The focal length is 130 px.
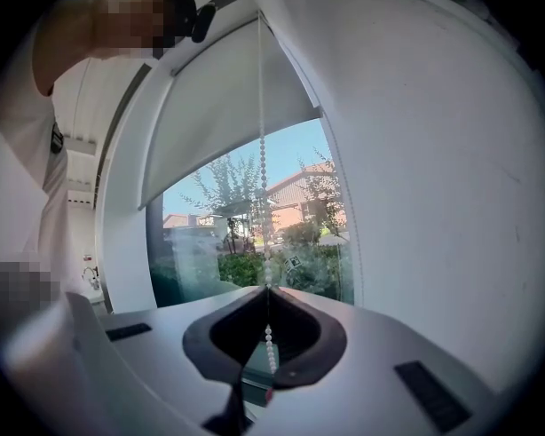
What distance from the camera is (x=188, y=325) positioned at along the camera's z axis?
0.048 m

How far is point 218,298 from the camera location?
76 mm

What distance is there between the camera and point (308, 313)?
0.212 ft

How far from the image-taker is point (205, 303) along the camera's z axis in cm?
6.9

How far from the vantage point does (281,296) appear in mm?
83

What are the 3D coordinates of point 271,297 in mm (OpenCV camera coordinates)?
(-1, 59, 91)

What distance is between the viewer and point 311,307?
6.9 cm

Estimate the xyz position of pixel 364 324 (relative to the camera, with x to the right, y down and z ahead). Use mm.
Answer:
(46, 54, 48)

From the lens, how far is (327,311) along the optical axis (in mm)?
65

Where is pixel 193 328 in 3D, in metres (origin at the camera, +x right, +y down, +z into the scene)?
(-0.037, 0.052, 0.046)

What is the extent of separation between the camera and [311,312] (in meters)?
0.065

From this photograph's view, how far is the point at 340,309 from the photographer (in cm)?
6.5
